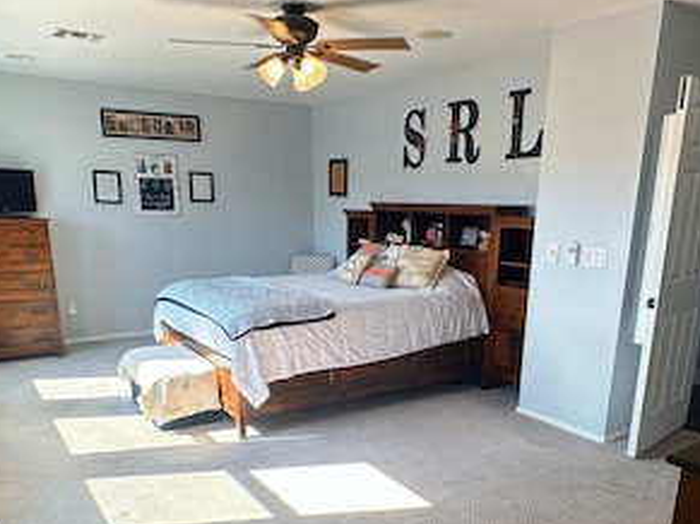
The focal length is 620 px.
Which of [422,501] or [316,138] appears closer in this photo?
[422,501]

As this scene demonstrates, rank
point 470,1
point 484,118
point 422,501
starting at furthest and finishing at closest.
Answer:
point 484,118, point 470,1, point 422,501

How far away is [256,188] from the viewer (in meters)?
6.91

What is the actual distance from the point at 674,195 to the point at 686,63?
0.76 metres

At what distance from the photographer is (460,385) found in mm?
4772

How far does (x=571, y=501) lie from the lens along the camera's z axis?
9.39 ft

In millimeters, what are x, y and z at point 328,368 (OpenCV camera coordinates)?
(-136, 741, 4009)

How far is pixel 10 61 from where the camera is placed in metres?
5.23

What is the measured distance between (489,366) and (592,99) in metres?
2.00

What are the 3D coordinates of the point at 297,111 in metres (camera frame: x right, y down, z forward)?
(-0.55, -1.51, 7.14)

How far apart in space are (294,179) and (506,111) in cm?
283

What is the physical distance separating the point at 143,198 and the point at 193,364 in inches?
110

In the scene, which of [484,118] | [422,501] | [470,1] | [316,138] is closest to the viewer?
[422,501]

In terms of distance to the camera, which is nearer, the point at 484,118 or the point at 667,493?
the point at 667,493

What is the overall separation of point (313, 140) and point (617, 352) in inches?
179

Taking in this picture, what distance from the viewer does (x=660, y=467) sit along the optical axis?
325cm

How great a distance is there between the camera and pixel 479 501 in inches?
112

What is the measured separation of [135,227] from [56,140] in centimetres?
97

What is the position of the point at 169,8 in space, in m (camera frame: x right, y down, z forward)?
(-0.96, -1.30, 3.70)

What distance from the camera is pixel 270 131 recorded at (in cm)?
698

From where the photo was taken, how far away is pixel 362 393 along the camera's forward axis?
13.9 feet

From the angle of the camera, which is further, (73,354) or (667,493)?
(73,354)

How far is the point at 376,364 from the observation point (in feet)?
14.0
